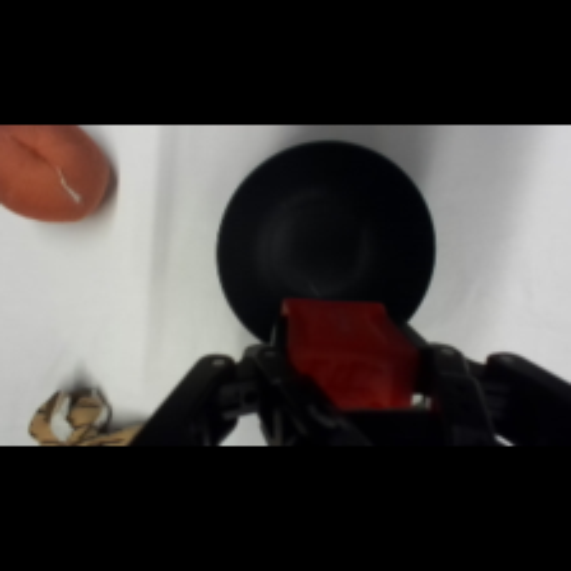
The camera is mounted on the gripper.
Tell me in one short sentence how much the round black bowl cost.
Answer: I can't tell the bowl's price from a photo.
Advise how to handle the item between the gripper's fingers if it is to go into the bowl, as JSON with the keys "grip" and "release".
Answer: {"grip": "hold it steadily without squeezing too hard", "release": "open the fingers once it is low over the middle of the bowl"}
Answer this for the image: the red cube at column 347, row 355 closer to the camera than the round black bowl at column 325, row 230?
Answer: Yes
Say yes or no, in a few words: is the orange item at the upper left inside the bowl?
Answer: No, it's outside the bowl.
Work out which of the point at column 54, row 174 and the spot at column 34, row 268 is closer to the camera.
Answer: The point at column 54, row 174
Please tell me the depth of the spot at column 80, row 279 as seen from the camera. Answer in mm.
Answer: 325 mm
